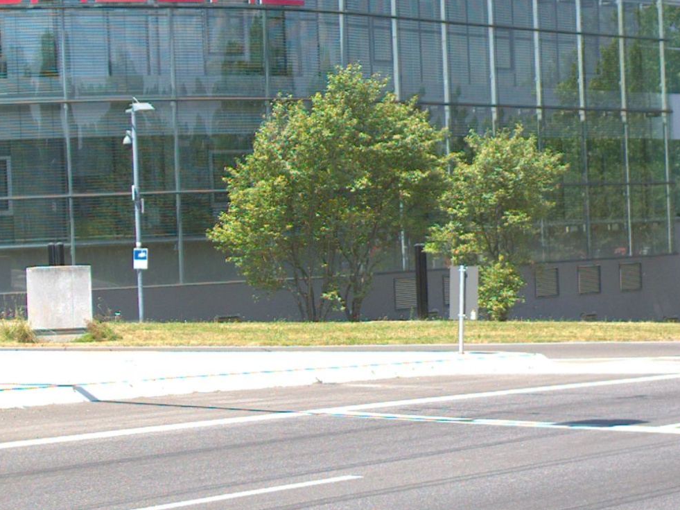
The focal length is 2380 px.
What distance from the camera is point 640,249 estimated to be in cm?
7142

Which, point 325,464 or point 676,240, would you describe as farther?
point 676,240

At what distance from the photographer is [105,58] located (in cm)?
5566

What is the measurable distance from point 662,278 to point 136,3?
77.8 ft

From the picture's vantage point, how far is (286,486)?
16472 millimetres

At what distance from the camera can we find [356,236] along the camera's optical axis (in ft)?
172

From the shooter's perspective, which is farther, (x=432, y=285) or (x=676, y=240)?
(x=676, y=240)

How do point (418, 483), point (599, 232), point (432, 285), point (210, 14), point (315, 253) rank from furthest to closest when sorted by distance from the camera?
point (599, 232) → point (432, 285) → point (210, 14) → point (315, 253) → point (418, 483)

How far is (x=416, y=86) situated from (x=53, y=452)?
33533 mm

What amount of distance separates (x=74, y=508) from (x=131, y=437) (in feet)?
18.0

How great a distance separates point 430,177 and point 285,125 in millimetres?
3342

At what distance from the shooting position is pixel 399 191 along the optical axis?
2075 inches

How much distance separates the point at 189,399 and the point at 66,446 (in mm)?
5608

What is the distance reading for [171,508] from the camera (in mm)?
14962

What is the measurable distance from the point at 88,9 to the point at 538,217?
37.8ft

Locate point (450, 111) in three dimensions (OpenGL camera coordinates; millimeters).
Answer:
(2430, 3140, -52514)

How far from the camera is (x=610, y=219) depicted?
68.7 metres

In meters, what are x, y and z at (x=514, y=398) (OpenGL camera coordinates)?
(1.91, -1.57, -26.06)

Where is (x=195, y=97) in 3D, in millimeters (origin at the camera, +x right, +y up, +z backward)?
(-3399, 3678, -55705)

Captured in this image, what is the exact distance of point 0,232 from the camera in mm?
54926

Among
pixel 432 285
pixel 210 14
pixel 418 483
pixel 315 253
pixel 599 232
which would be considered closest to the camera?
pixel 418 483

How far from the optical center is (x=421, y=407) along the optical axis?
24.6 m
